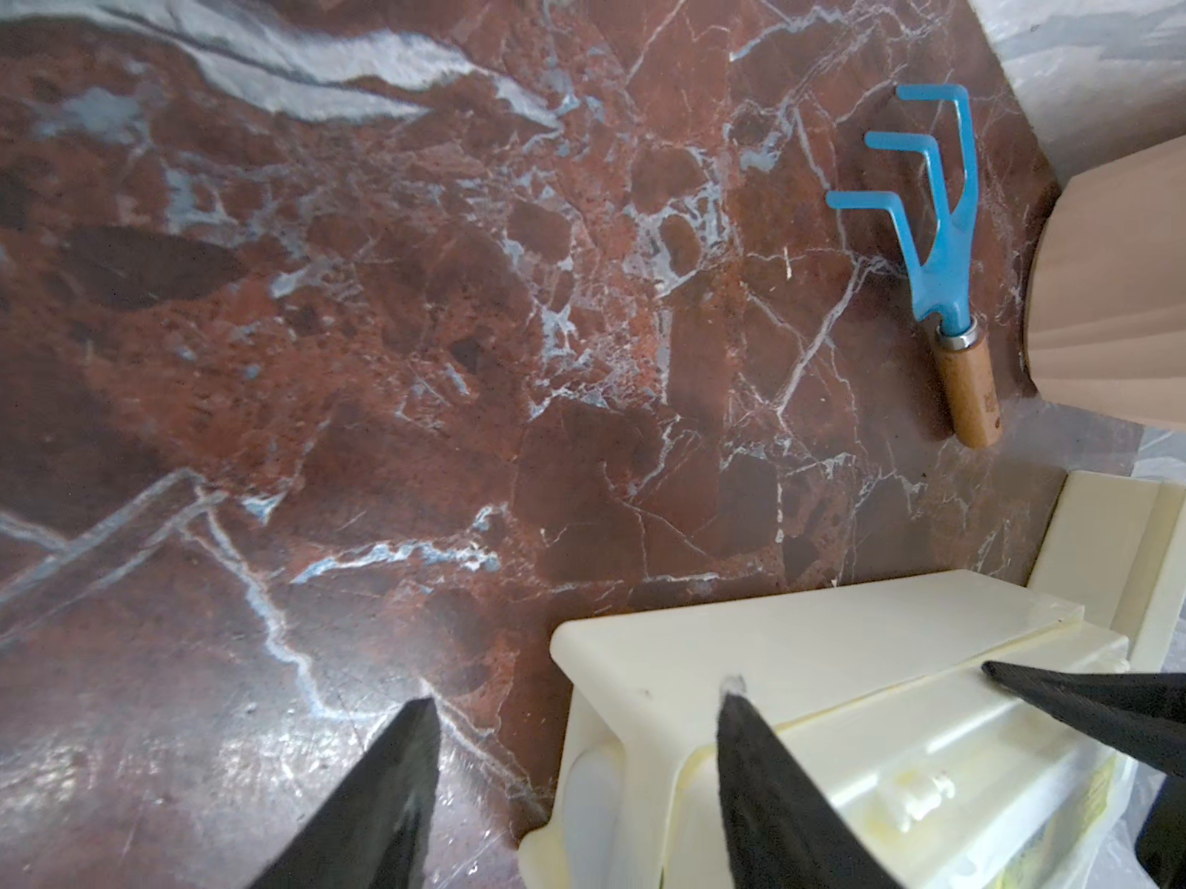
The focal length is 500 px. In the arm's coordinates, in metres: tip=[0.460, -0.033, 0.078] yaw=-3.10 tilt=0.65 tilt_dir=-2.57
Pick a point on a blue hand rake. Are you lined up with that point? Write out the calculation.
Blue hand rake: pixel (946, 232)
Spot straight below the gripper: (458, 594)
Offset right in the picture ≈ 0.224 m
Offset up in the picture ≈ 0.118 m
Picture right, in the arm's axes = (cos(yaw), sin(yaw)) = (cos(-3.10), sin(-3.10)) = (-0.999, -0.042)
Picture up, in the arm's axes = (-sin(yaw), cos(yaw)) = (0.042, -0.999)
Move = offset right × picture right + offset up × picture up = 0.224 × (-0.999, -0.042) + 0.118 × (0.042, -0.999) = (-0.219, -0.127) m
New position = tip + move = (0.460, -0.033) + (-0.219, -0.127) = (0.241, -0.160) m
Length of the move = √((-0.219)² + (-0.127)²) = 0.253 m
Lined up (within 0.02 m)? 0.253 ≥ 0.02, so no
